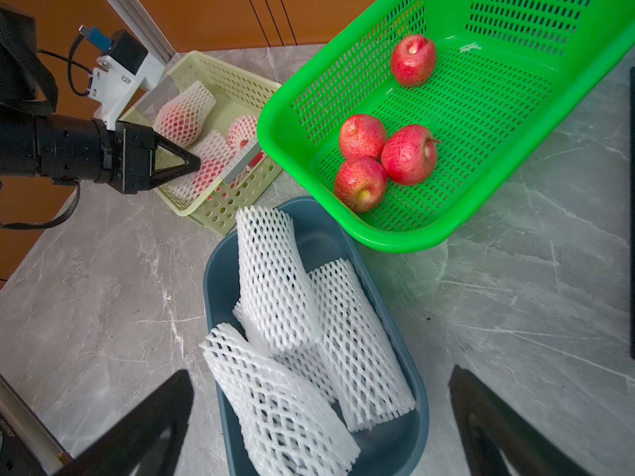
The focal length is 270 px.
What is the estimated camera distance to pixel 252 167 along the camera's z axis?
0.371 m

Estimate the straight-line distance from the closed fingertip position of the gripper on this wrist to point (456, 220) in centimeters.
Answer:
16.0

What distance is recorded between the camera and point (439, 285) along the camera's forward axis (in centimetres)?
28.1

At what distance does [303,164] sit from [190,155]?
0.152 meters

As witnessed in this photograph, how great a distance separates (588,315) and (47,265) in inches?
31.21

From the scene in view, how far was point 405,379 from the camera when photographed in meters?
0.224

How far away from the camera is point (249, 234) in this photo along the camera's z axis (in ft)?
0.910

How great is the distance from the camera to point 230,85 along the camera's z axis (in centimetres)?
48.5

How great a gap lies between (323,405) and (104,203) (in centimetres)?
56.6

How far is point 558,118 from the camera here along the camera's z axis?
0.686 feet

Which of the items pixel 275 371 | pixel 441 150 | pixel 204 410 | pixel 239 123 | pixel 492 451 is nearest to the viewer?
pixel 492 451

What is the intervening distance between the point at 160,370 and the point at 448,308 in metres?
0.352

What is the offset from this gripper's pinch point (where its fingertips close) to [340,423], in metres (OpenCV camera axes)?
(0.015, 0.081, 0.106)

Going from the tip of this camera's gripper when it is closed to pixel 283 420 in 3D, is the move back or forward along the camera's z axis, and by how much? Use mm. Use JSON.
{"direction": "forward", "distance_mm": 96}

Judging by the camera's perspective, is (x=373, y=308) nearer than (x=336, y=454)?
No

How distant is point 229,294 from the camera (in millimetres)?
316

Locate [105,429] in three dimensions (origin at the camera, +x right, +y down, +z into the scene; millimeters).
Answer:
(-260, 219, 337)

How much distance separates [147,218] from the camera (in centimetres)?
47.2

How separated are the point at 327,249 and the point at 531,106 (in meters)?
0.302

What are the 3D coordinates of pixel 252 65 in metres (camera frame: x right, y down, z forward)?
(-0.141, -0.349, 0.574)

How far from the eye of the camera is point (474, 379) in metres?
0.084

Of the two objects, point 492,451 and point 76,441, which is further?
point 76,441

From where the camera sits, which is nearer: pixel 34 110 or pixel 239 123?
pixel 34 110

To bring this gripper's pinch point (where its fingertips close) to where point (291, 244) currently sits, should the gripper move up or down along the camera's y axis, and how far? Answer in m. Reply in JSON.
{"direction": "up", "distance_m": 0.043}

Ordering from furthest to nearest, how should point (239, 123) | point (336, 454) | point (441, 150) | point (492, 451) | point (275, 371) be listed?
point (239, 123) > point (441, 150) > point (275, 371) > point (336, 454) > point (492, 451)

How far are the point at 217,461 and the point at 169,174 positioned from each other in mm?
308

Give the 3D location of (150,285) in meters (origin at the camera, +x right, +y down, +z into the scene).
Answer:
(-0.251, 0.065, 0.408)
